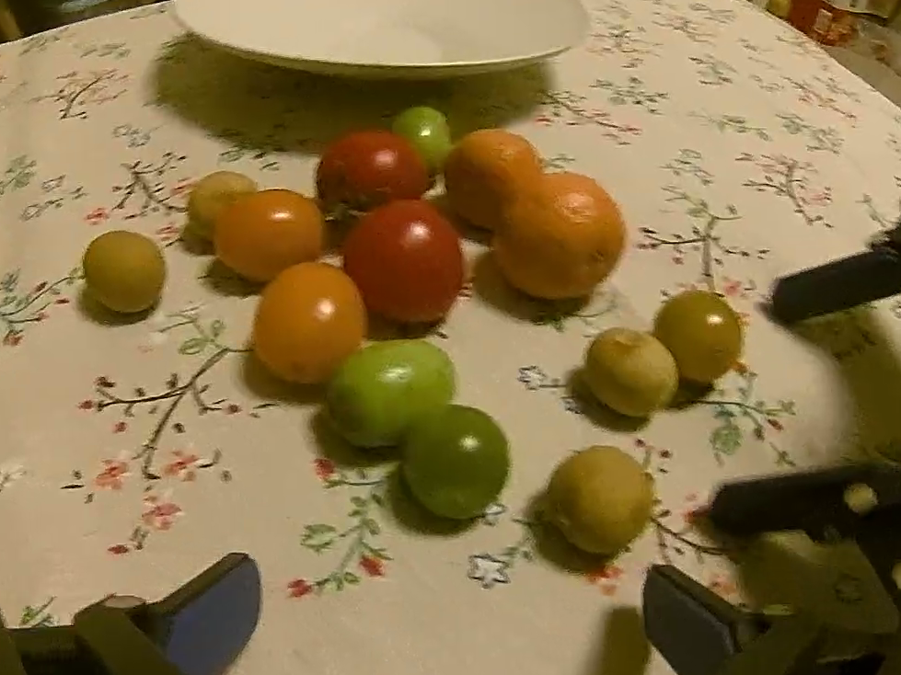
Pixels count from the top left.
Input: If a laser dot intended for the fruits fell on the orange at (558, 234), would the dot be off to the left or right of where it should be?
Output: Right.
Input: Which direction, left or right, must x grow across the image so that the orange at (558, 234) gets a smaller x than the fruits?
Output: Left.
